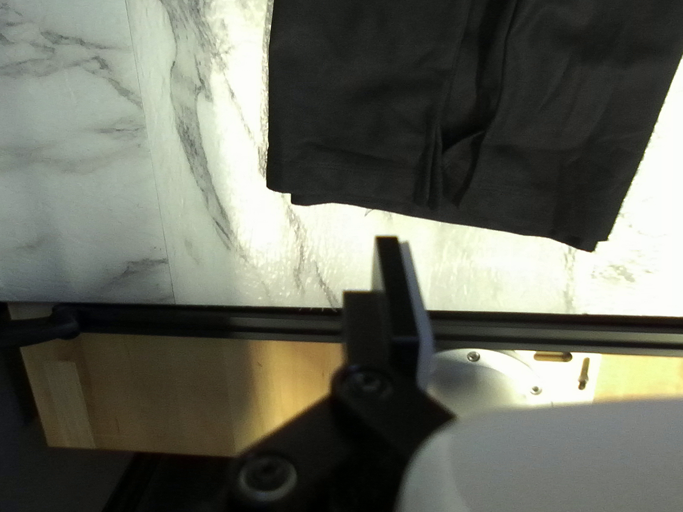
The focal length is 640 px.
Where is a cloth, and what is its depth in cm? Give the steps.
Position in the image: (475, 48)
Edge pixels: (269, 85), (666, 92)
Size in the image = √((666 - 269)² + (92 - 85)²) = 397 px
Actual size ≈ 23.8 cm
Depth = focal length · actual size / size in the image = 640 · 23.8 / 397 = 38.4 cm
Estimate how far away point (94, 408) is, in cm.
57.5
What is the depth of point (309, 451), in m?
0.100
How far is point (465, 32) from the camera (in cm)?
38.2
